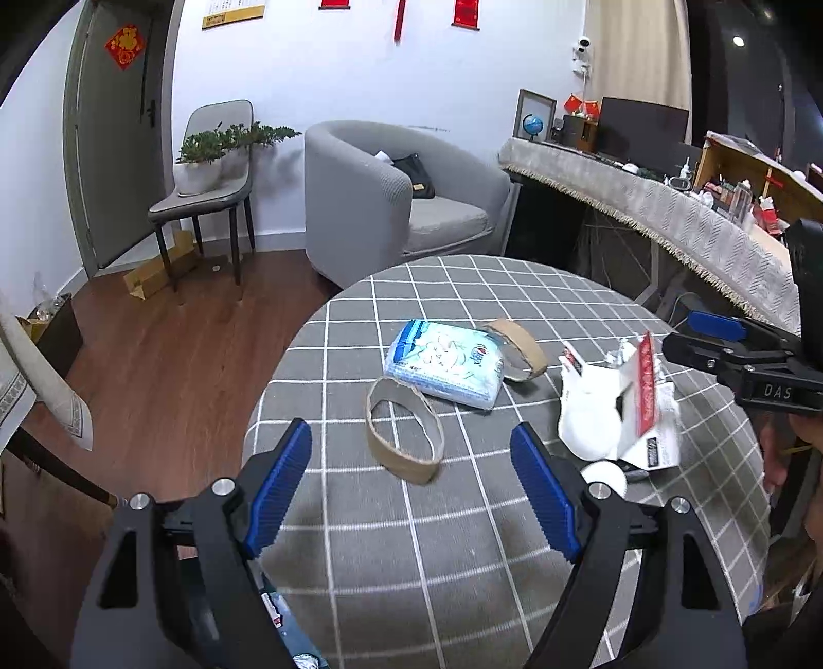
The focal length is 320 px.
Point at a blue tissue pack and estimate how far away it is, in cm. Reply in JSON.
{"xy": [452, 363], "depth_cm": 19.7}
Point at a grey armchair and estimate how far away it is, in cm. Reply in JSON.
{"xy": [364, 222], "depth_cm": 85.4}
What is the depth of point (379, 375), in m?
0.211
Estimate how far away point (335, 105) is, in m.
1.134
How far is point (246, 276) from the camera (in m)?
1.301
